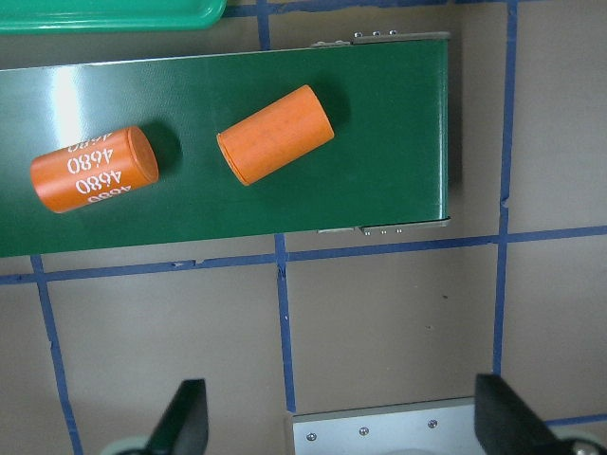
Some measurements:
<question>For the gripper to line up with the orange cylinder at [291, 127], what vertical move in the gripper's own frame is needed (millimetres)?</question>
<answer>up by 113</answer>
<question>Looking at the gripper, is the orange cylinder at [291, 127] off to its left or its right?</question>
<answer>left</answer>
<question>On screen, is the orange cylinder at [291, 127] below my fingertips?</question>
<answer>no</answer>
